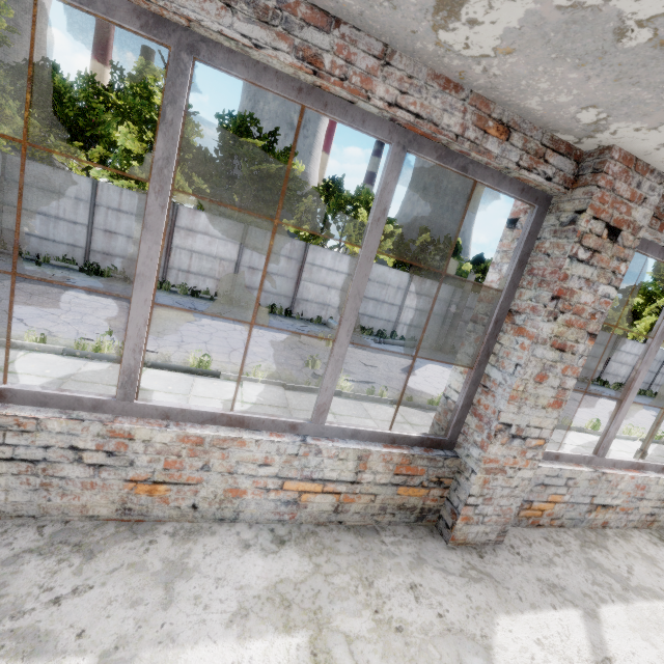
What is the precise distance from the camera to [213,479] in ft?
7.48

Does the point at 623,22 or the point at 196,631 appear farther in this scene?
the point at 196,631

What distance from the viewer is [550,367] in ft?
8.36

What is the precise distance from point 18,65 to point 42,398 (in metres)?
20.9

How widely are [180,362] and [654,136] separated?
8.21 m

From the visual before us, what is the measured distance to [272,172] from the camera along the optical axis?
17.5m

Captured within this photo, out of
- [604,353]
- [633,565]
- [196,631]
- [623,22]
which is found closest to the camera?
[623,22]

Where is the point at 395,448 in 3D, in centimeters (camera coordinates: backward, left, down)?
(-269, -52, 94)

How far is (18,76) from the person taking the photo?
606 inches

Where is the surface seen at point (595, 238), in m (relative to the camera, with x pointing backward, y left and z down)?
(-2.32, -1.84, -0.66)

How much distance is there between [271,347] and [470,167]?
9.31 m

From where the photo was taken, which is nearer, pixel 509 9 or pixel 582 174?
pixel 509 9

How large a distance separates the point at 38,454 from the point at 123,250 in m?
15.1

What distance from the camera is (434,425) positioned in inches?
128

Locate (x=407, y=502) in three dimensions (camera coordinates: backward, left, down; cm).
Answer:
(-281, -64, 145)

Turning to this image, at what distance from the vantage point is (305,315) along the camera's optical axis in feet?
57.3

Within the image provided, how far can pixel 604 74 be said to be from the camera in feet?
5.30

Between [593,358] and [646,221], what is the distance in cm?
2731

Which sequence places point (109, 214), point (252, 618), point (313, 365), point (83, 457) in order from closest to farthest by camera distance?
1. point (252, 618)
2. point (83, 457)
3. point (313, 365)
4. point (109, 214)

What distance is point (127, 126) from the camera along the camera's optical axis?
1582 centimetres

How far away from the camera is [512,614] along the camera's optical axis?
232 cm

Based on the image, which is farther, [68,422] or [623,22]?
[68,422]

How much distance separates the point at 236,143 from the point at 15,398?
20037 millimetres
